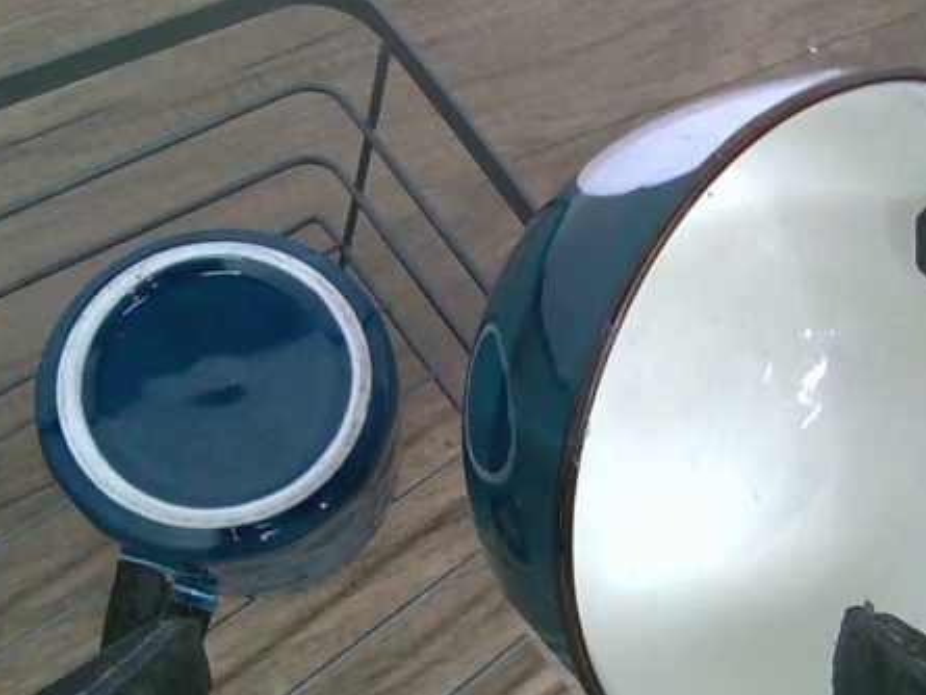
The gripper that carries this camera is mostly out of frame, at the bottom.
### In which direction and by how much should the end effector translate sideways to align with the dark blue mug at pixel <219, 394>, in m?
left 0.07 m

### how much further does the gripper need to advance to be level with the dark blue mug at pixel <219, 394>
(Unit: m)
0.10 m

